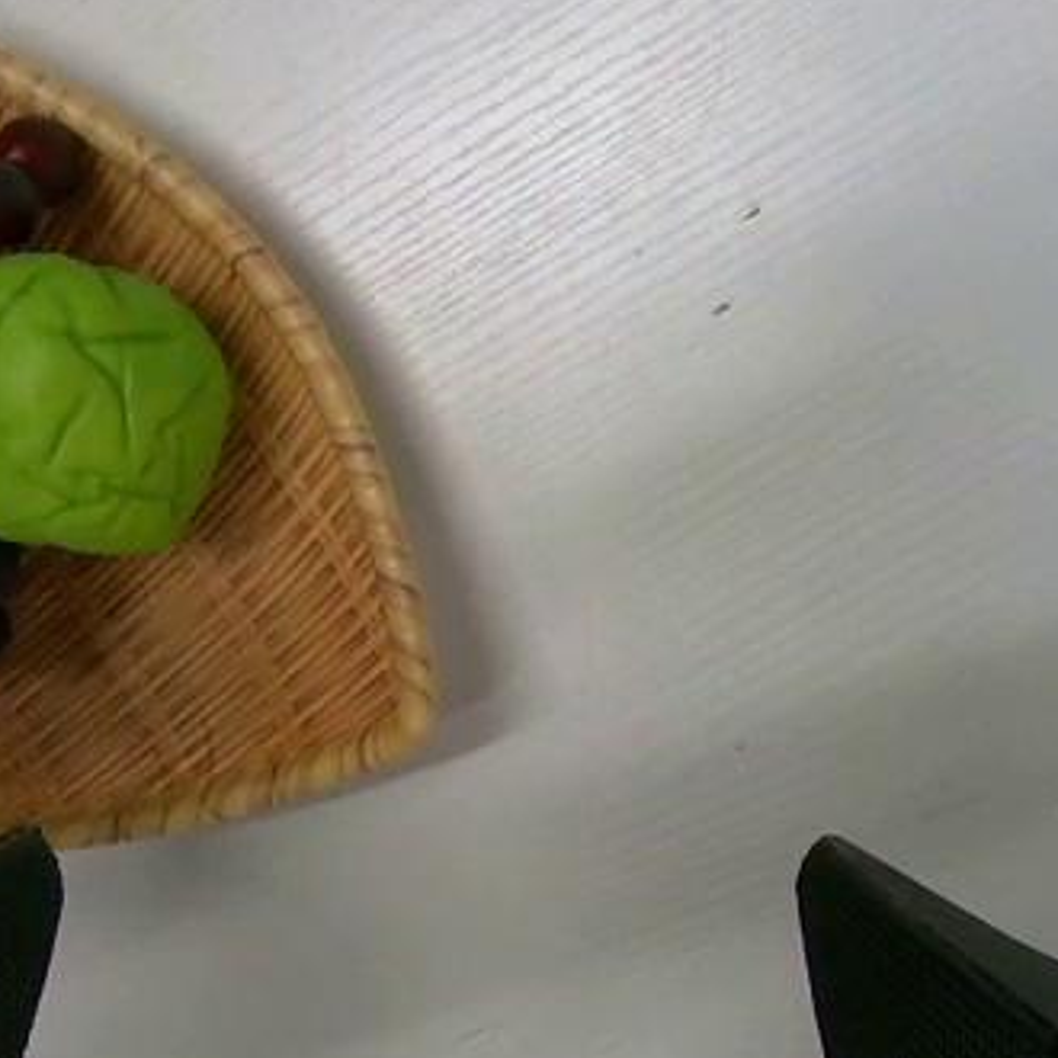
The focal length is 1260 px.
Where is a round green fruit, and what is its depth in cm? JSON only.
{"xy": [81, 383], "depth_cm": 26.7}
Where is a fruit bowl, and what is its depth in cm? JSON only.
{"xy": [203, 681], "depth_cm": 34.0}
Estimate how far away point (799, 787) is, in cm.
31.9
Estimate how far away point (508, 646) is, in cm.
33.0
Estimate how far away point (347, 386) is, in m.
0.30
